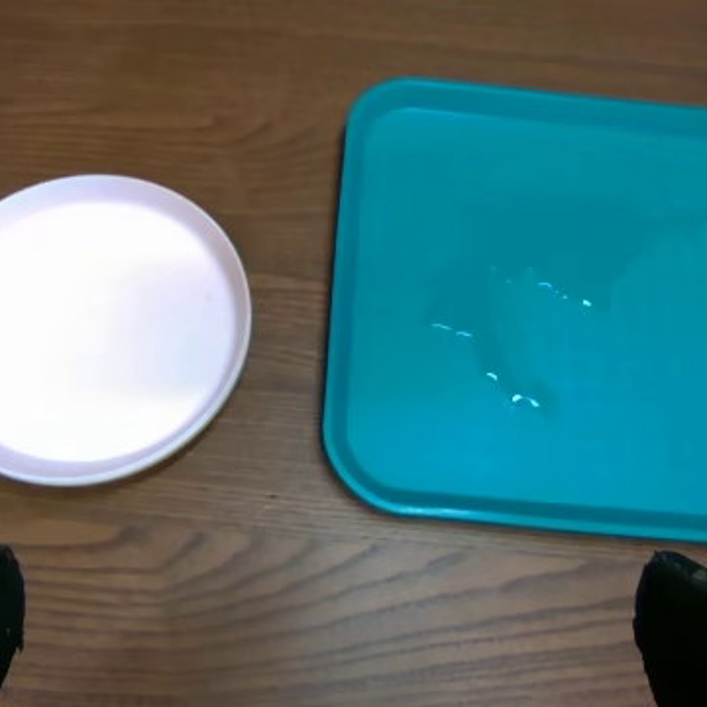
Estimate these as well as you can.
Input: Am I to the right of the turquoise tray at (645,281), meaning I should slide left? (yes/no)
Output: No
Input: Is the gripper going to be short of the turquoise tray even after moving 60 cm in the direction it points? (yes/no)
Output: No
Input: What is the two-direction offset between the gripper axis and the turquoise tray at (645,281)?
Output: 20.4 cm to the right, 6.6 cm down
